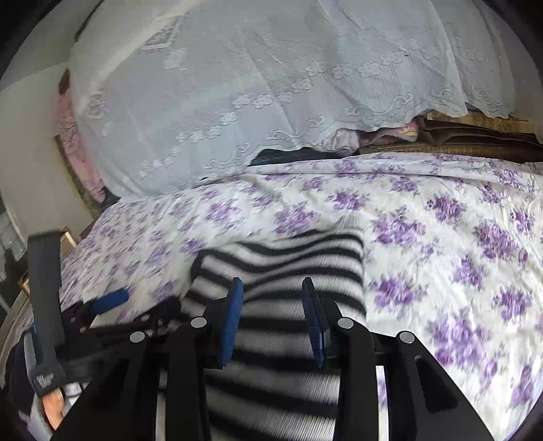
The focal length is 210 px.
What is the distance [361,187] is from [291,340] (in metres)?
0.26

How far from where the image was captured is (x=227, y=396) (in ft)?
0.35

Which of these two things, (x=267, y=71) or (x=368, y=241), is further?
(x=267, y=71)

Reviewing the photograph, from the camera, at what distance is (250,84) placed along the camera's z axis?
44.4cm

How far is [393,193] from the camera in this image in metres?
0.27

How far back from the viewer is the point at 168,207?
52.2 centimetres

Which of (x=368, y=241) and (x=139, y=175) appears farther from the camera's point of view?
(x=139, y=175)

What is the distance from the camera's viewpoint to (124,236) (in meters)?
0.55

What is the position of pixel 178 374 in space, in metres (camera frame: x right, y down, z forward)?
(-0.029, 0.044, 0.048)

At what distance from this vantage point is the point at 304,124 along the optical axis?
47.2 centimetres

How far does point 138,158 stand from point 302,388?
0.87 m

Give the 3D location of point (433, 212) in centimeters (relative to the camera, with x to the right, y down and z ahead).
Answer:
(22.3, -2.5, 22.9)

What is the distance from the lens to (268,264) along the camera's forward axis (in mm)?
239

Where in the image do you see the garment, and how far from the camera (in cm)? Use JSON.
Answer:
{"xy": [288, 258], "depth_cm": 22.9}

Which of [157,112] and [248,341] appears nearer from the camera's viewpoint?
[248,341]

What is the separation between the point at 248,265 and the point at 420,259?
0.20 meters

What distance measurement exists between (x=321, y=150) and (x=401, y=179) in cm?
26.0

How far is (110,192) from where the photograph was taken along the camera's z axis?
41.26 inches
